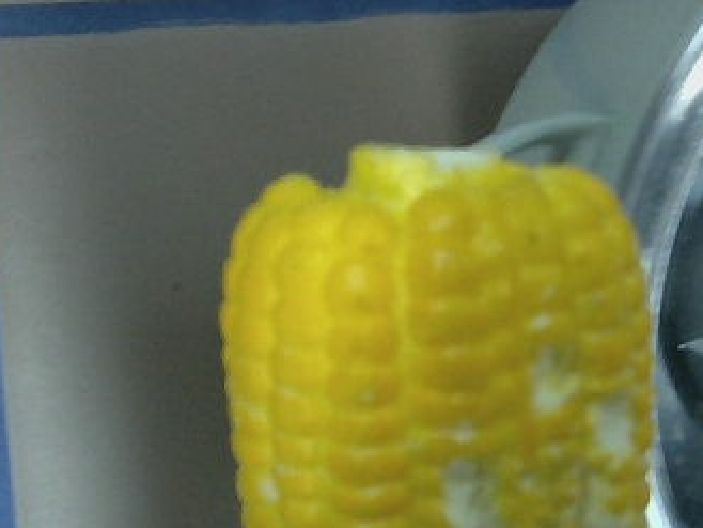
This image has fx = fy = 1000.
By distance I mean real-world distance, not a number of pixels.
distance pixel [479, 212] to pixel [447, 353] = 1.5 cm.
pixel [447, 353] depth (from camera) = 10.2 cm.
pixel [340, 355] camera distance = 10.3 cm.
camera range gap pixel [197, 325] over pixel [479, 212] = 23.7 cm.
larger camera distance pixel [464, 140] or pixel [545, 212] = Pixel [464, 140].
3D distance between pixel [197, 325] and pixel [340, 355] = 24.4 cm.
pixel [50, 107] z-depth = 32.7 cm.
distance pixel [464, 140] to pixel [50, 107] = 13.7 cm.
